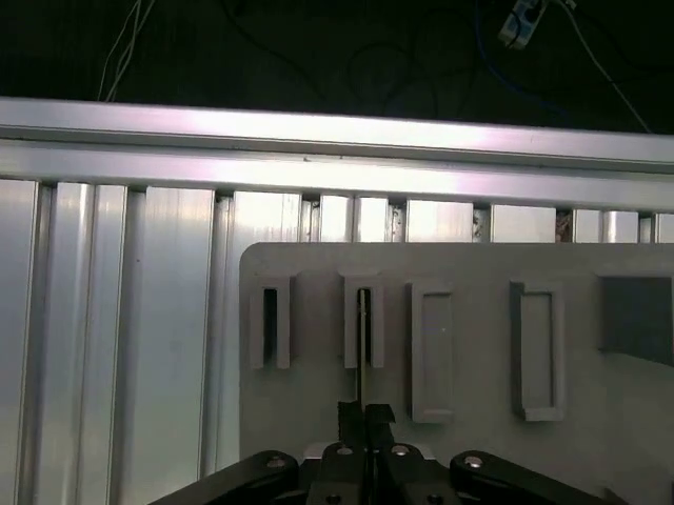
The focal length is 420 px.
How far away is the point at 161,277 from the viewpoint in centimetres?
18.9

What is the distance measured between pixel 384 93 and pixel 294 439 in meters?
0.985

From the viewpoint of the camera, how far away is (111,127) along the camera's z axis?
7.40 inches

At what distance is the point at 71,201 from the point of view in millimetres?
189

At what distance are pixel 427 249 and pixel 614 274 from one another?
0.280 feet

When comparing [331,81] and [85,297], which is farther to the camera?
[331,81]

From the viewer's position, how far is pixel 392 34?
40.56 inches

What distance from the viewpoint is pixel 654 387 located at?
18.6cm

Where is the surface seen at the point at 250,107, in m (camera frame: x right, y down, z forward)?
(-0.208, -0.370, 1.018)

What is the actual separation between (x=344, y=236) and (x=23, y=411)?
0.164 meters

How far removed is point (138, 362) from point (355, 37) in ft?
3.413

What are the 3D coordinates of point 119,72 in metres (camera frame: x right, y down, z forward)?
(-0.531, -0.461, 1.017)

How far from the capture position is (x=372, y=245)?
0.605 feet

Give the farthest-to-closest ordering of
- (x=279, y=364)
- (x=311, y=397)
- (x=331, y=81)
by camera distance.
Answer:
(x=331, y=81) > (x=311, y=397) > (x=279, y=364)

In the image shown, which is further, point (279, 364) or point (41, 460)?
point (41, 460)

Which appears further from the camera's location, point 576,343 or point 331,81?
point 331,81

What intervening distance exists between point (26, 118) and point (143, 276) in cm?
8.9

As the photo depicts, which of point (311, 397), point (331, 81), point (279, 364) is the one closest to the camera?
point (279, 364)

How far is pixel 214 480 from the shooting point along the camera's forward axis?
0.314ft

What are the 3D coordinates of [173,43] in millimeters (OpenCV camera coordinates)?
(-400, -533, 1022)

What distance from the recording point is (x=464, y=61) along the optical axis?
1032 millimetres

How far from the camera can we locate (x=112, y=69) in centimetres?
101.7

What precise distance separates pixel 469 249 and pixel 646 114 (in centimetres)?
118.5
